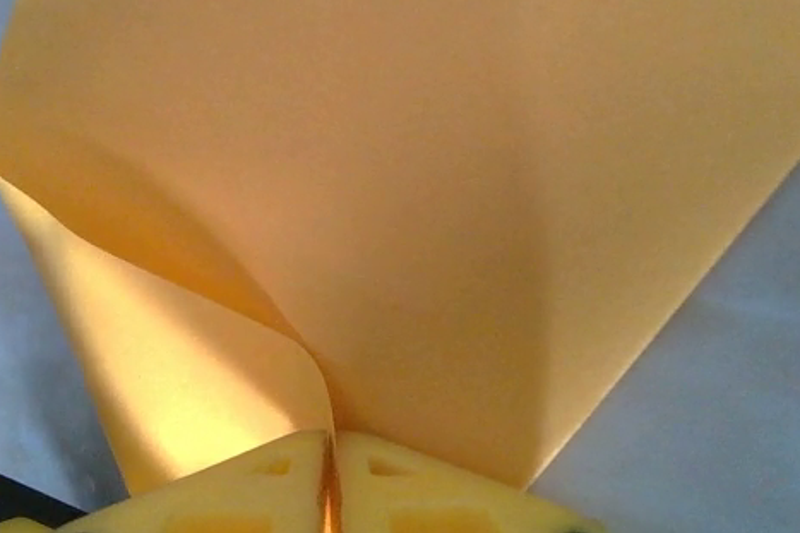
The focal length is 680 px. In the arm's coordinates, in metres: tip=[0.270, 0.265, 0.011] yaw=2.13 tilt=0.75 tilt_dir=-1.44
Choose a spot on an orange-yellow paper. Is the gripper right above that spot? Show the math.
Orange-yellow paper: at (389, 100)
Going straight down, the gripper lands at: (346, 458)
Error right in the picture ≈ 0.007 m
Error up in the picture ≈ 0.050 m
Picture right, in the arm's axes = (cos(yaw), sin(yaw)) = (cos(2.13), sin(2.13)) = (-0.531, 0.848)
Picture up, in the arm's axes = (-sin(yaw), cos(yaw)) = (-0.848, -0.531)
Move = error right × picture right + error up × picture up = 0.007 × (-0.531, 0.848) + 0.050 × (-0.848, -0.531) = (-0.046, -0.021) m
Goal = tip + move = (0.270, 0.265) + (-0.046, -0.021) = (0.224, 0.244) m
Distance to move = √((-0.046)² + (-0.021)²) = 0.051 m
Lined up (within 0.02 m)? 0.051 ≥ 0.02, so no
